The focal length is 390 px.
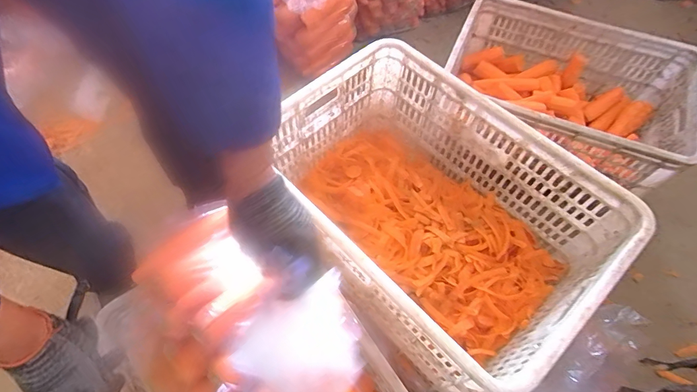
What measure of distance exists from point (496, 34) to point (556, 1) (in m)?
0.490

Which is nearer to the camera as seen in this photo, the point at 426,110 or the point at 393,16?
the point at 426,110

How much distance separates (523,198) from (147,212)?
952 mm

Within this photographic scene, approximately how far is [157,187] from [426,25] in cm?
101.7

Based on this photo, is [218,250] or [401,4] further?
[401,4]

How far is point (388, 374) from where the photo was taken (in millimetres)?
563

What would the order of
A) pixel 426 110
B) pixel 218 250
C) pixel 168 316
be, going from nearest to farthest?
pixel 168 316, pixel 218 250, pixel 426 110

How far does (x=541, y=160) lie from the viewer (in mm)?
758

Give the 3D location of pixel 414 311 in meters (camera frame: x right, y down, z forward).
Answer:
(0.094, 0.167, 0.559)

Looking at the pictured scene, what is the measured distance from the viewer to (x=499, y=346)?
766 millimetres

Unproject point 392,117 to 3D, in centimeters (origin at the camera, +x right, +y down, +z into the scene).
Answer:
(11.3, -20.5, 102.5)

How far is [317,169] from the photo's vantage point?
963mm

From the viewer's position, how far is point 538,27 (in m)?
1.026

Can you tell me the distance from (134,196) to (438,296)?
0.847 meters

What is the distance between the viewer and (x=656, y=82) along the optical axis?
1.025 metres

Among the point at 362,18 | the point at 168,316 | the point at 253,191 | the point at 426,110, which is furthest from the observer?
the point at 362,18

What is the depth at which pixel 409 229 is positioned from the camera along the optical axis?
87.7 centimetres

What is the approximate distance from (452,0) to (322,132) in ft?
2.587

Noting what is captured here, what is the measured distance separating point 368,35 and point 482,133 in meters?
0.611

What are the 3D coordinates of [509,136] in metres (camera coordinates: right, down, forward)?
(0.314, -0.115, 0.782)

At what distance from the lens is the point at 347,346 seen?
0.424m

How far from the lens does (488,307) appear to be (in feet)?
2.603

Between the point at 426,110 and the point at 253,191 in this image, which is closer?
the point at 253,191
